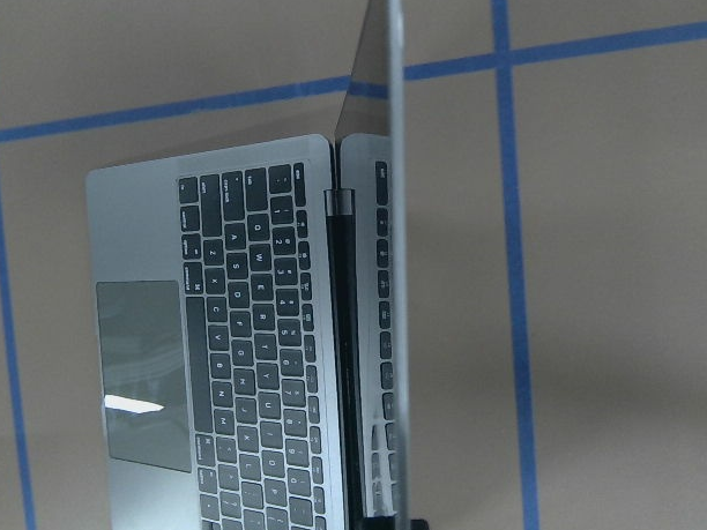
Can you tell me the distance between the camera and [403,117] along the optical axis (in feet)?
1.158

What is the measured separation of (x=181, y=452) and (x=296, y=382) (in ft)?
0.367

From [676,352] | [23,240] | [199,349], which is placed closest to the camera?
[676,352]

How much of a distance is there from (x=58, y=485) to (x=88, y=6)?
1.239ft

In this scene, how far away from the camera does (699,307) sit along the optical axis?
32.3 cm

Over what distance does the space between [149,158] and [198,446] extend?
0.213 metres

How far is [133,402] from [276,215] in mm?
183

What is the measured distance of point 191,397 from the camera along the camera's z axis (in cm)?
38.4

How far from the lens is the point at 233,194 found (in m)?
0.367

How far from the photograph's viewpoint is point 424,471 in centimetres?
36.5

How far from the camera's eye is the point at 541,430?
34.8 centimetres

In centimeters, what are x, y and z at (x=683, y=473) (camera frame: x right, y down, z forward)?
(20.5, 13.0, 33.0)

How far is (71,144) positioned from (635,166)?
0.401 metres

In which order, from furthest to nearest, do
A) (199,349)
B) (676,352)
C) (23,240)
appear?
(23,240) > (199,349) > (676,352)

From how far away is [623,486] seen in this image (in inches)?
13.34

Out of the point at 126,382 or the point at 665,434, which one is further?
the point at 126,382

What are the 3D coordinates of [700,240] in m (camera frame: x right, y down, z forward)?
(0.209, -0.015, 0.320)

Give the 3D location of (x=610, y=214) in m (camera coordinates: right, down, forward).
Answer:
(0.159, -0.031, 0.331)

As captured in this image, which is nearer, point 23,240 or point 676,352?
point 676,352

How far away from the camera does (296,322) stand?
13.74 inches

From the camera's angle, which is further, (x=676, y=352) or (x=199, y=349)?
(x=199, y=349)

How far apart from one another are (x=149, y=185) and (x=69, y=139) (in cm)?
8.5

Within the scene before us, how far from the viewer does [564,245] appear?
1.108 feet
